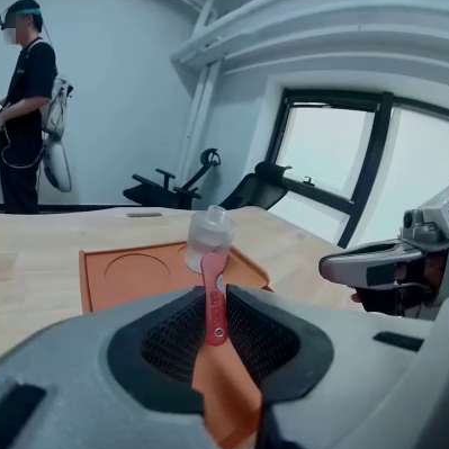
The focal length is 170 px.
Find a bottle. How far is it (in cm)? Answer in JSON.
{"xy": [210, 227], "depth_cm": 21.3}
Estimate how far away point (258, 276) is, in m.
0.25
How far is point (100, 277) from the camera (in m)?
0.17
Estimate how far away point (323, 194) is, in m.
1.19
